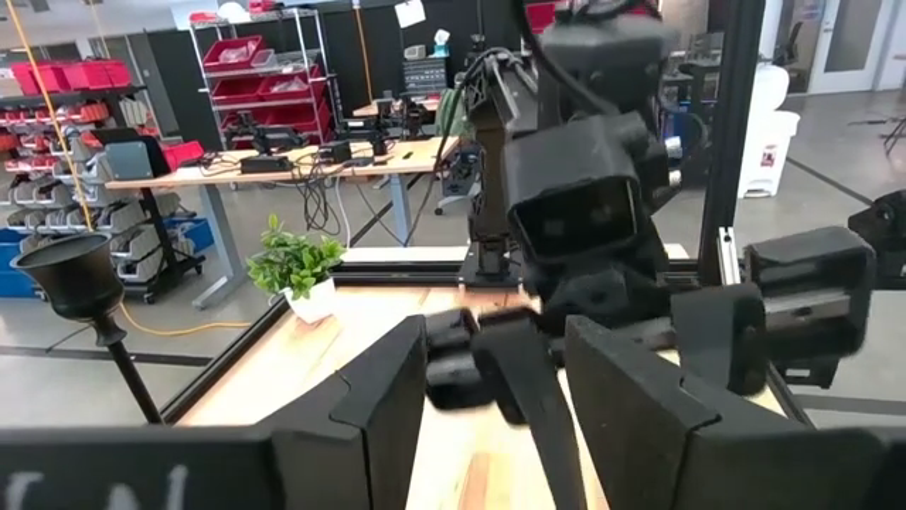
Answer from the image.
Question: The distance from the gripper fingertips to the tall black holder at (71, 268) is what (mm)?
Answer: It's 177 millimetres.

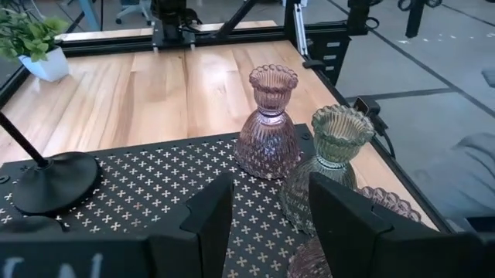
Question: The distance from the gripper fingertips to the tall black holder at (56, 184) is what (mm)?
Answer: It's 202 millimetres.

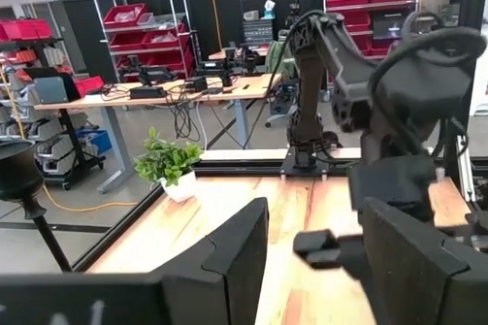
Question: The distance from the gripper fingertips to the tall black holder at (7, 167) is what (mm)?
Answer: It's 182 millimetres.

